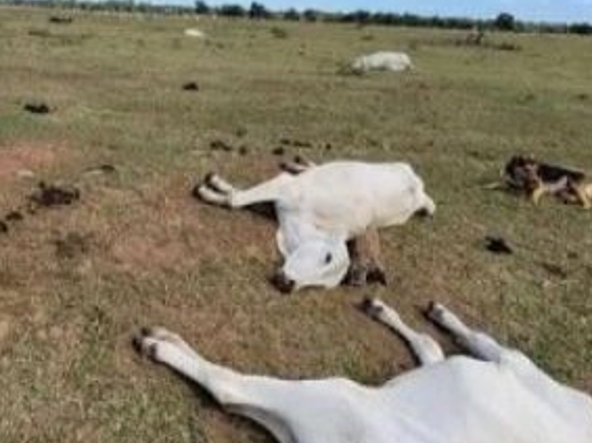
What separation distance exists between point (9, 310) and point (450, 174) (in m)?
6.09

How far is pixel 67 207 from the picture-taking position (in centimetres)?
607

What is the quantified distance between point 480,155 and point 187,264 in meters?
6.11

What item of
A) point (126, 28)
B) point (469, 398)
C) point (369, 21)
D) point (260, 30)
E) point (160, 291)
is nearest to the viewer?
point (469, 398)

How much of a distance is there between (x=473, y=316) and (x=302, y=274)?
3.87 feet

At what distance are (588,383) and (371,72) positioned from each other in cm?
1732

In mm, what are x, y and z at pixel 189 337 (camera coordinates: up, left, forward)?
(-674, 626, 4606)

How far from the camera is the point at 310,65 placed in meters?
22.6

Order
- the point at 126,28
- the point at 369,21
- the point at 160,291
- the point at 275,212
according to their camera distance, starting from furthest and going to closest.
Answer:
the point at 369,21
the point at 126,28
the point at 275,212
the point at 160,291

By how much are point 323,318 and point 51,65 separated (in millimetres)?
13381

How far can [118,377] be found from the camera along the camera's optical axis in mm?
4094

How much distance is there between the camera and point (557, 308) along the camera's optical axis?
6.02 m

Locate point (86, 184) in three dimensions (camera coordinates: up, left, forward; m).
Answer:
(0.32, 1.82, 6.73)

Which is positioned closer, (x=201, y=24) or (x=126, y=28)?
(x=126, y=28)

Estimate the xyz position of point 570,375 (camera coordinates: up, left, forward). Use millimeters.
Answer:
(-910, -1593, 5088)

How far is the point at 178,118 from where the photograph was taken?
36.6 feet

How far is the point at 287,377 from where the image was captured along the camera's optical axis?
14.5 feet

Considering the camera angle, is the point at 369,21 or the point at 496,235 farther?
the point at 369,21

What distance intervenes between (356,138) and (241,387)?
736 cm

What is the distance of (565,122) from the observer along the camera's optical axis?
572 inches

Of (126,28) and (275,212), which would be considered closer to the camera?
(275,212)

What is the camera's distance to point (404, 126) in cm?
1249

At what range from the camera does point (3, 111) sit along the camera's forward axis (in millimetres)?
9972
